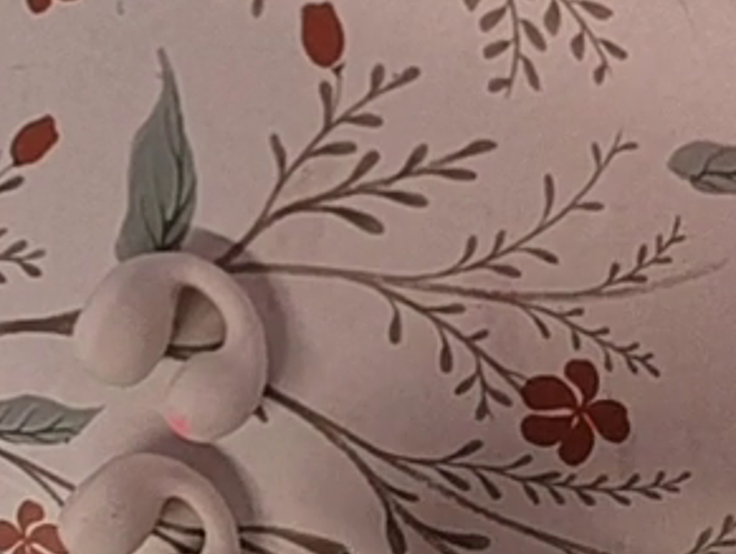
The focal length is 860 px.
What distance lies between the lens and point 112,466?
122 millimetres

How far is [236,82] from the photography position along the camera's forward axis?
12.0 centimetres

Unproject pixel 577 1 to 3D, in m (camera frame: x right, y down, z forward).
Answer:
(0.029, -0.036, 0.110)

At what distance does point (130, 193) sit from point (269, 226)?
0.073 feet

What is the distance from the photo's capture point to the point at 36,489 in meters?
0.130

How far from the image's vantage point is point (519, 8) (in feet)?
0.366

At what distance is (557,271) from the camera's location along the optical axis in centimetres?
11.3

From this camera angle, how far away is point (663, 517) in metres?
0.111

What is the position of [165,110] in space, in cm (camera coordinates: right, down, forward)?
(-3.0, -2.4, 12.3)

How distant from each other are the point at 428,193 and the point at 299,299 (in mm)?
23

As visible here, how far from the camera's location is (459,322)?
116mm

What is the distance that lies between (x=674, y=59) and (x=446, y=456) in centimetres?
6.1

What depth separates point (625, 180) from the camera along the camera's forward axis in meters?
0.110

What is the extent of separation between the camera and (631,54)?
10.9 centimetres

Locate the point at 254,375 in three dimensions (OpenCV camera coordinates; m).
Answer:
(-0.015, 0.013, 0.115)

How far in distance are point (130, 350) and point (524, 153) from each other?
5.9 cm

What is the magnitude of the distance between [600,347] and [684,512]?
0.026 m

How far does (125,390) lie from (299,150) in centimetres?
4.5
